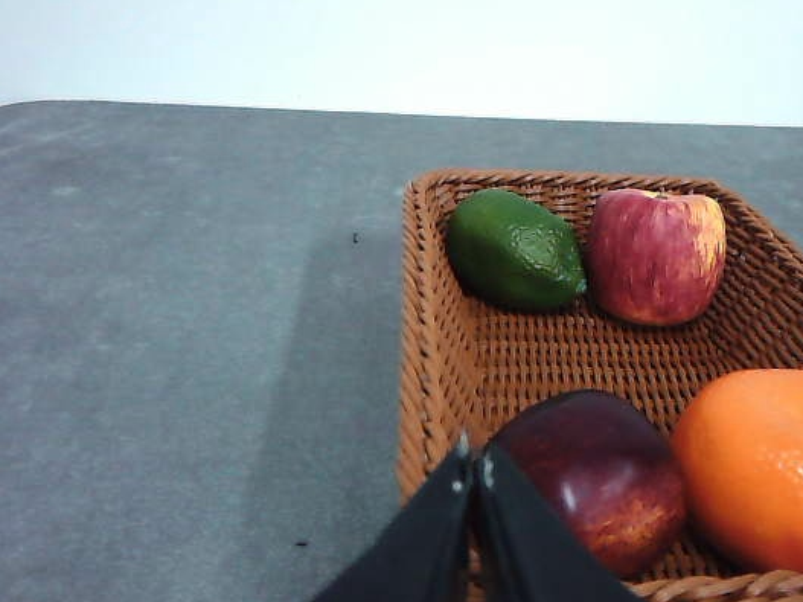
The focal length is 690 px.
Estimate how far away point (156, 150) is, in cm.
58.4
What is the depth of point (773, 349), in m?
0.330
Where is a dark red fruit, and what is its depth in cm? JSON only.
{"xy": [599, 477], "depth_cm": 20.1}
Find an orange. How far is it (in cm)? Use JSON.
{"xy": [797, 470], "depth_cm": 21.1}
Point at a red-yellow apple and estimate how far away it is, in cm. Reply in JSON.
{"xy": [657, 256], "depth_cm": 33.6}
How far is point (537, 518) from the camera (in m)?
0.097
